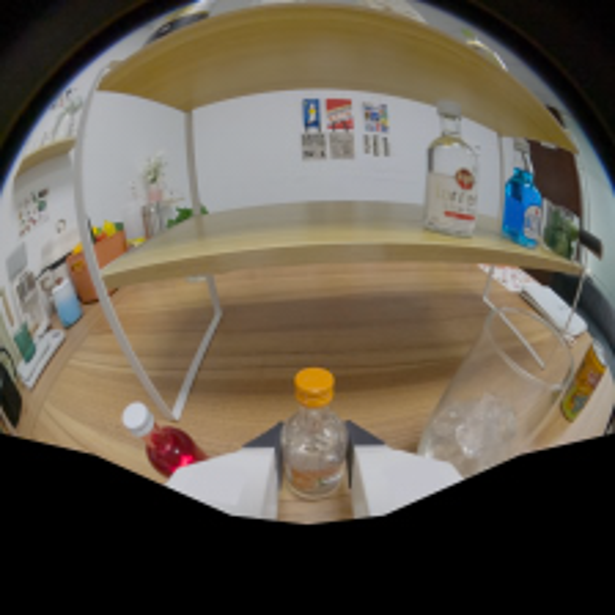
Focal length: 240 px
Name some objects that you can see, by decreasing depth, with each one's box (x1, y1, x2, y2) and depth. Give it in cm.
- clear glass liquor bottle: [423, 102, 478, 236]; 11.0 cm
- ice cube: [431, 404, 464, 437]; 9.9 cm
- red bottle white cap: [124, 404, 154, 437]; 9.3 cm
- ice cube: [456, 393, 516, 459]; 7.2 cm

